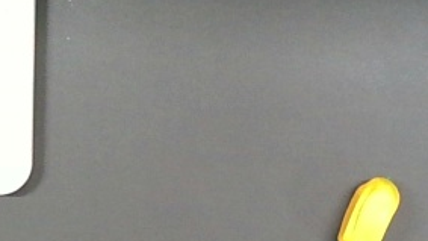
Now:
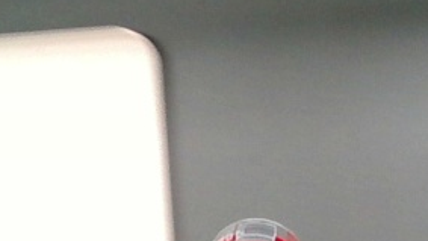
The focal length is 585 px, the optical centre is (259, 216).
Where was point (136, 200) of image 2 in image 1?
[5, 93]
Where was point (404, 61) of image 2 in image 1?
out of view
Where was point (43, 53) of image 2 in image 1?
out of view
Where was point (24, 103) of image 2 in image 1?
out of view
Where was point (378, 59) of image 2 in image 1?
out of view
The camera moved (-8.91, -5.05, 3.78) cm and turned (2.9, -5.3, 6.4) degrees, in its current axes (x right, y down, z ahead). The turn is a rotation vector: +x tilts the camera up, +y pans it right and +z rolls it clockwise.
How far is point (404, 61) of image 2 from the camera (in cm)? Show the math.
In image 1: out of view, so can't triangulate
Depth ≈ 52.0 cm
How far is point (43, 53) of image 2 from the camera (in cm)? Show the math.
In image 1: out of view, so can't triangulate
Depth ≈ 55.2 cm
